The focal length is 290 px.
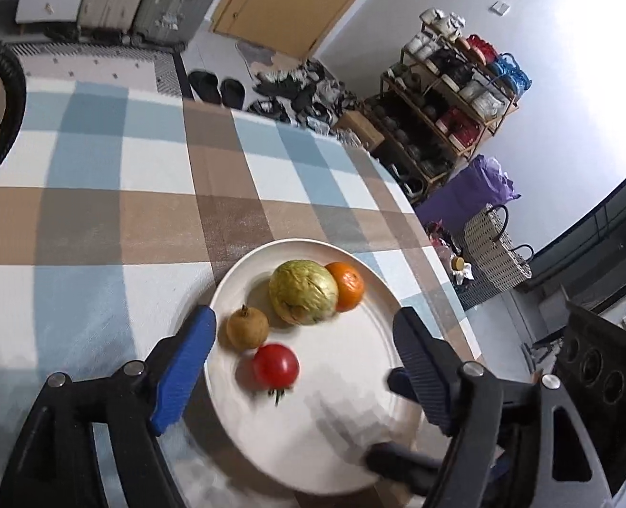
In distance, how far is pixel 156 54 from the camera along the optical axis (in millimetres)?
1054

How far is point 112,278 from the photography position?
0.171 metres

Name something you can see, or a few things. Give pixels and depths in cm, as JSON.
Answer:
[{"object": "table", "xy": [75, 219], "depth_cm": 16.8}]

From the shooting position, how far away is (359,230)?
1.263ft

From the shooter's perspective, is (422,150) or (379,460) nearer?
(379,460)

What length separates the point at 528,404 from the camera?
85 mm

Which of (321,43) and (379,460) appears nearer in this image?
(379,460)

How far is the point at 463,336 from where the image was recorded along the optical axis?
16.55 inches

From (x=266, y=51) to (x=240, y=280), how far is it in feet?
8.503

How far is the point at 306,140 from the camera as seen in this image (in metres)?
0.433

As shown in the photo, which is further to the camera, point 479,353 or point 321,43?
point 321,43

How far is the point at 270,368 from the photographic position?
0.586ft

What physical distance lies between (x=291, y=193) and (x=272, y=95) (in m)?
1.451

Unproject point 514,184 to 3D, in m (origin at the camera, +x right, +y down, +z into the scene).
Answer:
(1.288, -0.413, 1.498)

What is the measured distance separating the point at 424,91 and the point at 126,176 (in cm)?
188.5

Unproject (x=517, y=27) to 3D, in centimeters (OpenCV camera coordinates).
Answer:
(147.1, -154.3, 119.0)

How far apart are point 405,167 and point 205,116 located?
161.5 cm

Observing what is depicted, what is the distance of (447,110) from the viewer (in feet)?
4.854
